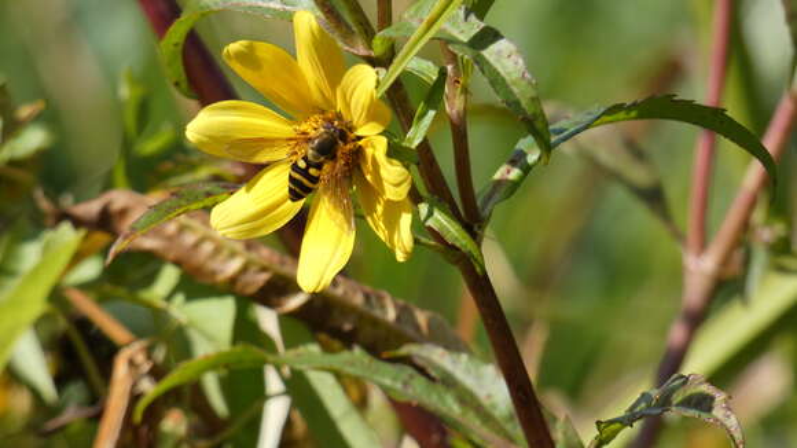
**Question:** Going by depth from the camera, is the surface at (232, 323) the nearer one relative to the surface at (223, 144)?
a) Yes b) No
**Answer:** b) No

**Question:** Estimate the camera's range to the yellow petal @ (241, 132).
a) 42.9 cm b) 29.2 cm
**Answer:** b) 29.2 cm

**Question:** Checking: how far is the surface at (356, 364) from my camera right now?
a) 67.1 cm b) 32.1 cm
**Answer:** b) 32.1 cm

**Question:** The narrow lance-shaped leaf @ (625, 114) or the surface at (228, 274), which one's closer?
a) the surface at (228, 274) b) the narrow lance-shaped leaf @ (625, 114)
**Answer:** b) the narrow lance-shaped leaf @ (625, 114)

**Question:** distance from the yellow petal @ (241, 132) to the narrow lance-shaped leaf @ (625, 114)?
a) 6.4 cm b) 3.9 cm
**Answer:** a) 6.4 cm

